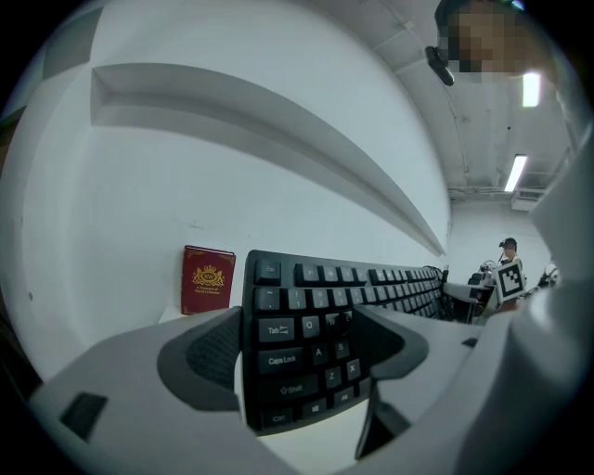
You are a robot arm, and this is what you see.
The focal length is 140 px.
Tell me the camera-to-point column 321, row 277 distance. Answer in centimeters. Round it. Somewhere near 12 cm.
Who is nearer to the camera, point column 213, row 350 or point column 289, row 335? Point column 213, row 350 is closest.
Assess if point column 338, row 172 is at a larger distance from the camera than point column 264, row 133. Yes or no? yes
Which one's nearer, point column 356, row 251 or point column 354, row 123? Going with point column 354, row 123.
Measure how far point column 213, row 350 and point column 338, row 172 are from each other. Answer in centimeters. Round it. Roughly 74 cm.
